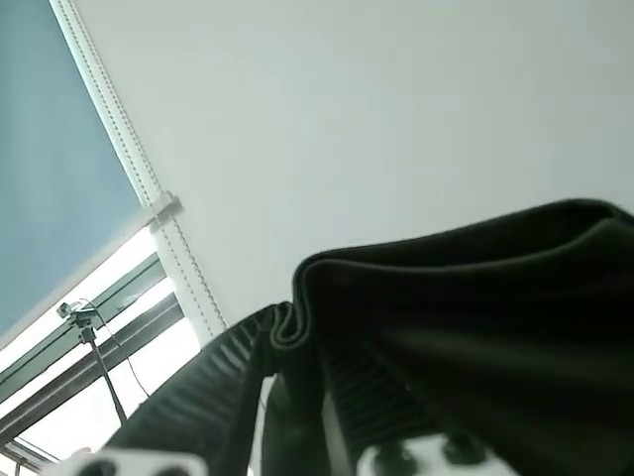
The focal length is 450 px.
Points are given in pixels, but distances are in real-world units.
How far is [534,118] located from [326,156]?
0.908 feet

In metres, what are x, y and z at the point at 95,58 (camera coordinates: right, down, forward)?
(-0.429, -0.354, 0.879)

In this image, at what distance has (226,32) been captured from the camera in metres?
0.744

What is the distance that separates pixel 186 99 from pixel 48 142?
17.86 inches

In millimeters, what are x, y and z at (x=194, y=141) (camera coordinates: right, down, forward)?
(-208, -169, 775)

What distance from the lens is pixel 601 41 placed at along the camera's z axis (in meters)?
0.508

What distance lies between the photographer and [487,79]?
0.564 metres

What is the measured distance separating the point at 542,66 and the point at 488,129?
0.297ft

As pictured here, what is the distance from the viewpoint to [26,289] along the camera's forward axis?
1.050 m

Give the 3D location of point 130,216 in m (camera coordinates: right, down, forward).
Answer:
(-0.372, -0.045, 0.903)

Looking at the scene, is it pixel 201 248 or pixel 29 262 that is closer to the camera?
pixel 201 248

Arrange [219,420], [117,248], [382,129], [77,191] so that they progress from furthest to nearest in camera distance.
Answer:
[77,191]
[117,248]
[382,129]
[219,420]

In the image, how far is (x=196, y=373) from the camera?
0.101 m

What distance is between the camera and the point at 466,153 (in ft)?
1.885

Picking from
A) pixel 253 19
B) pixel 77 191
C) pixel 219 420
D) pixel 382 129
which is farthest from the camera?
pixel 77 191

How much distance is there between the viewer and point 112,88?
2.819ft

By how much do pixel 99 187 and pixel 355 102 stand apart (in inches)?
23.59

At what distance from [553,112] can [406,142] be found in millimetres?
176

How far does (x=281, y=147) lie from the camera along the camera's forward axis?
0.698m

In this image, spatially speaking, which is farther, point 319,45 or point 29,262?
point 29,262

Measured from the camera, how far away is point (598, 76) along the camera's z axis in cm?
50.9

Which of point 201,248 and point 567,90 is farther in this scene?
point 201,248

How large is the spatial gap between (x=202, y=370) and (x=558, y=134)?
549mm
